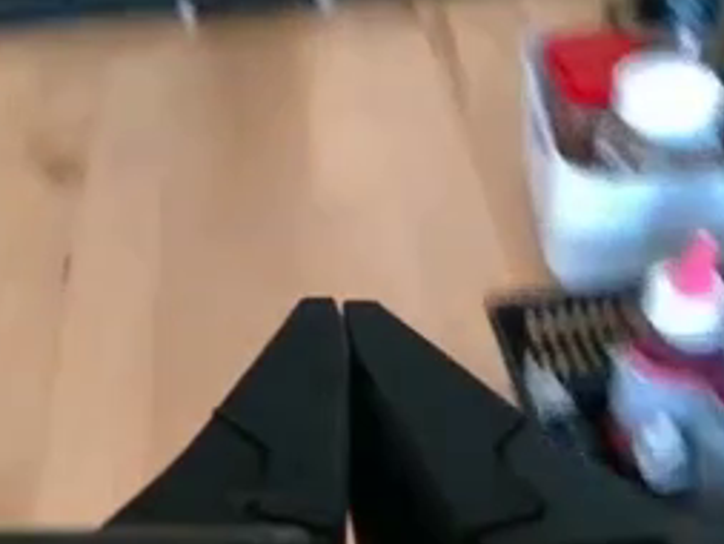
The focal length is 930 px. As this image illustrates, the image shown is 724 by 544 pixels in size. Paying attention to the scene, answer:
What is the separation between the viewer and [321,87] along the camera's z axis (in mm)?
625

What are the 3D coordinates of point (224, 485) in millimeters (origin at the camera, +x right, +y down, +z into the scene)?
(-10, 14, 65)

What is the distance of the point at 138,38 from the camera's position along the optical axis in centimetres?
67.8

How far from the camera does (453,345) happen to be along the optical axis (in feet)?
1.530

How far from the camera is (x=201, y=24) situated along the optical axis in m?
0.689

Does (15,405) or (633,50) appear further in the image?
(633,50)

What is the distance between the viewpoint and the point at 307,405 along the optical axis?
0.258ft

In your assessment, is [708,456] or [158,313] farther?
[158,313]

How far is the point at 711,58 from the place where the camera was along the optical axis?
1.619ft

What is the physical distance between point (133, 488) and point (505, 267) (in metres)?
0.221

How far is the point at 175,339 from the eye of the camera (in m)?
0.469

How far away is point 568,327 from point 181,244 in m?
0.216

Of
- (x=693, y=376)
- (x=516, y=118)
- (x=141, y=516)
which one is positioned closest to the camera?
(x=141, y=516)

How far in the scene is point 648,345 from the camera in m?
0.368

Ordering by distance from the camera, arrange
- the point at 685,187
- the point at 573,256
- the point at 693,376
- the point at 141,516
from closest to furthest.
1. the point at 141,516
2. the point at 693,376
3. the point at 685,187
4. the point at 573,256

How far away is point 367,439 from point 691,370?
0.990 ft

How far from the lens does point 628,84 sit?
0.431 meters

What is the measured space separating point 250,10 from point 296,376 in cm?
66.2

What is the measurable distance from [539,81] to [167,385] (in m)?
0.247

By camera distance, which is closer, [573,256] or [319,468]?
[319,468]

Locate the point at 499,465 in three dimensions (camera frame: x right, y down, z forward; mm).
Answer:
(10, 14, 70)

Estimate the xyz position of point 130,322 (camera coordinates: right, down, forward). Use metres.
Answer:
(-0.121, 0.026, 0.477)

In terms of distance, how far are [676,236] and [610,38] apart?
0.402 ft
